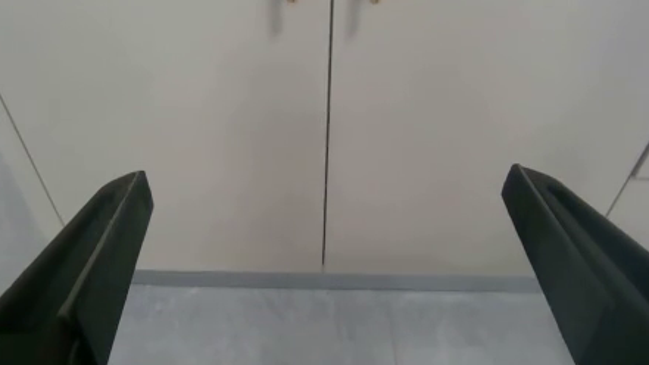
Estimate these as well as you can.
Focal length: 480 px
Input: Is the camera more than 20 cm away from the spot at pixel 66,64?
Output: Yes
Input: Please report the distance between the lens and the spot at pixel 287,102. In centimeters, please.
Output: 55.2 cm
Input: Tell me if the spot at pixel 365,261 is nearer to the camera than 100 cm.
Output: Yes
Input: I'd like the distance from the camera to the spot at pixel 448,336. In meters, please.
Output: 0.813 m
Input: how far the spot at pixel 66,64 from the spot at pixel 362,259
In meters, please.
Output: 0.482 m
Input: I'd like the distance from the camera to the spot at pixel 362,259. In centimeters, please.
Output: 74.5 cm
